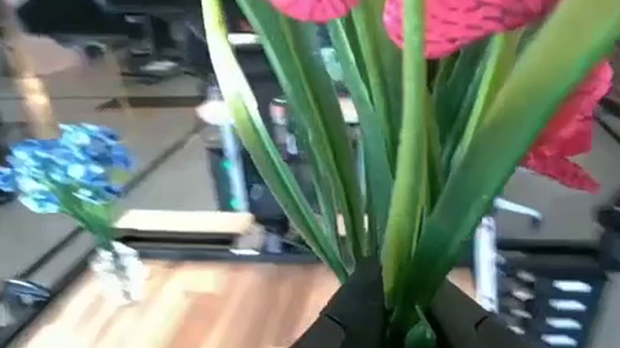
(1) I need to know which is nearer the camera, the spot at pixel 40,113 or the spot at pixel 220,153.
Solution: Going with the spot at pixel 220,153.
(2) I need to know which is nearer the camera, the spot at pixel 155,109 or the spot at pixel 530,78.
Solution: Going with the spot at pixel 530,78.
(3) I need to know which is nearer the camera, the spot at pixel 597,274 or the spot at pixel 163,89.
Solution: Going with the spot at pixel 597,274.
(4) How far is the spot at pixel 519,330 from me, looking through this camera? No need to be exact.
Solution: Roughly 0.8 metres from the viewpoint.
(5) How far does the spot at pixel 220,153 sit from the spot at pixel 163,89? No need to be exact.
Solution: Roughly 3.3 metres in a straight line.
